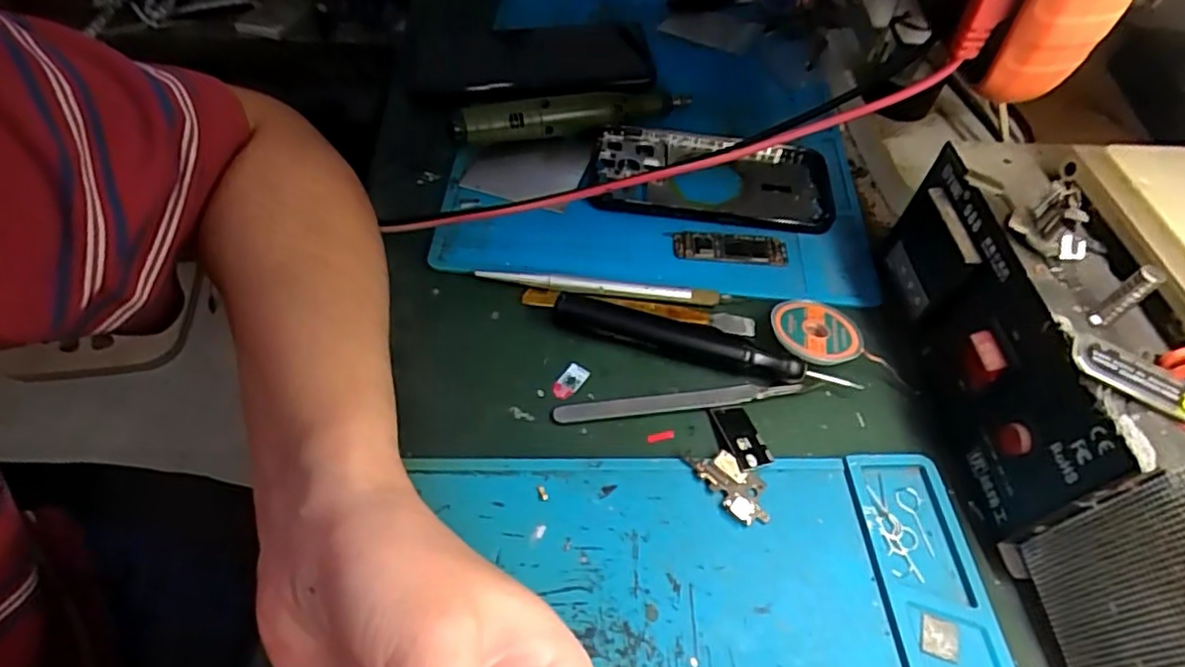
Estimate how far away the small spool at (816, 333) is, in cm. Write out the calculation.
Edge pixels: (769, 318), (864, 350)
Real span across the view ≈ 5.0 cm
Span in pixels = √((864 - 769)² + (350 - 318)²) = 100 px
Focal length ≈ 630 px
Depth = focal length · real span / span in pixels = 630 · 5.0 / 100 = 31.5 cm
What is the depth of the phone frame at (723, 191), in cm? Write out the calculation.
Edge pixels: (587, 167), (832, 195)
Real span across the view ≈ 14.8 cm
Span in pixels = √((832 - 587)² + (195 - 167)²) = 247 px
Depth = focal length · real span / span in pixels = 630 · 14.8 / 247 = 37.7 cm
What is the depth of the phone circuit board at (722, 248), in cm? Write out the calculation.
Edge pixels: (672, 244), (786, 252)
Real span across the view ≈ 6.4 cm
Span in pixels = √((786 - 672)² + (252 - 244)²) = 114 px
Depth = focal length · real span / span in pixels = 630 · 6.4 / 114 = 35.4 cm
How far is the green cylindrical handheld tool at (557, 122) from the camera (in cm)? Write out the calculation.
Edge pixels: (453, 128), (690, 102)
Real span across the view ≈ 15.1 cm
Span in pixels = √((690 - 453)² + (128 - 102)²) = 238 px
Depth = focal length · real span / span in pixels = 630 · 15.1 / 238 = 40.0 cm
